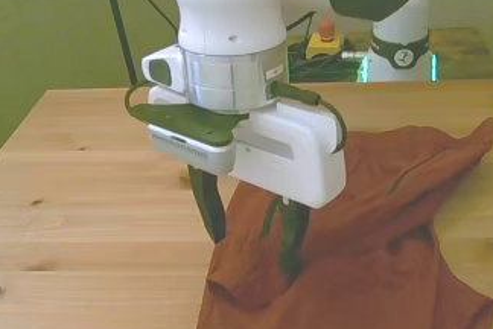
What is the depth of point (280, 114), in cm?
47.3
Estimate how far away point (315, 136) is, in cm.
46.1
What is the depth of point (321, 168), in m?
0.469
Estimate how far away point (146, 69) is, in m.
0.524
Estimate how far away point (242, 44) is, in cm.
45.0
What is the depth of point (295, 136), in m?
0.463
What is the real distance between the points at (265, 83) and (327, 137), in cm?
6.5
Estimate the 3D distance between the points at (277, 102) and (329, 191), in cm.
8.2
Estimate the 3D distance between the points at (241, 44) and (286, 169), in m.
0.107
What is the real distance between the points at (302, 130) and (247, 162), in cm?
7.7
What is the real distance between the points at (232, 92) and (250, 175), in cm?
8.6
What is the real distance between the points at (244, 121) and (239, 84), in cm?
4.0
